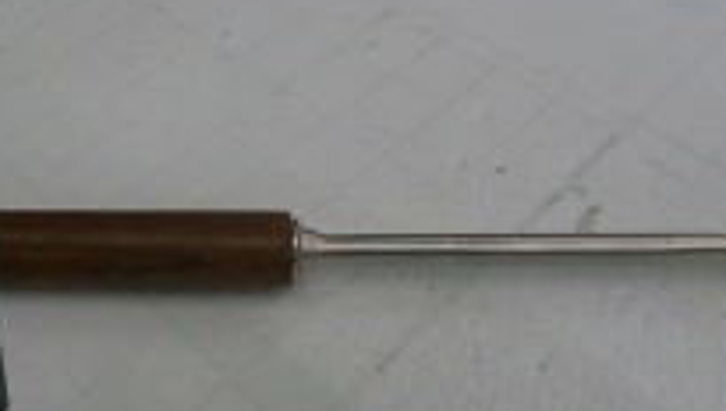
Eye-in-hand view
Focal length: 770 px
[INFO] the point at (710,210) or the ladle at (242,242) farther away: the point at (710,210)
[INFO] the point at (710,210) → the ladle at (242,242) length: 11.3 cm
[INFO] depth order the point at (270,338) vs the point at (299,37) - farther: the point at (299,37)
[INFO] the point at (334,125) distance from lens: 20.9 cm
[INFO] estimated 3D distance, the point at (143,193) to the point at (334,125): 5.4 cm
